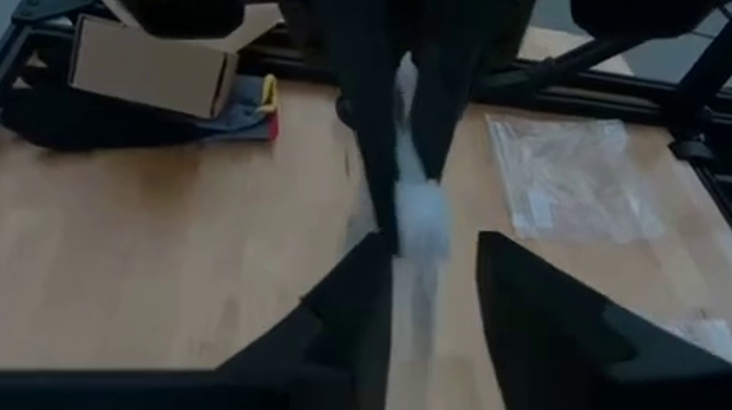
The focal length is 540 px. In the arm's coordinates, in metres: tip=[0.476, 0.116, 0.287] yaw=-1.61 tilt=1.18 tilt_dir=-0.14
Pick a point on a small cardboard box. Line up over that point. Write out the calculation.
Small cardboard box: pixel (161, 72)
Spot straight below the gripper: below the picture
Offset right in the picture ~ -0.142 m
Offset up in the picture ~ 0.266 m
Picture right, in the arm's axes = (cos(yaw), sin(yaw)) = (cos(-1.61), sin(-1.61)) = (-0.039, -0.999)
Picture up, in the arm's axes = (-sin(yaw), cos(yaw)) = (0.999, -0.039)
Move = offset right * picture right + offset up * picture up = -0.142 * (-0.039, -0.999) + 0.266 * (0.999, -0.039) = (0.271, 0.131) m
New position = tip + move = (0.476, 0.116) + (0.271, 0.131) = (0.747, 0.247) m
Distance to move = sqrt(0.271**2 + 0.131**2) = 0.301 m
Lined up to begin with (within 0.02 m)? 0.301 >= 0.02, so no
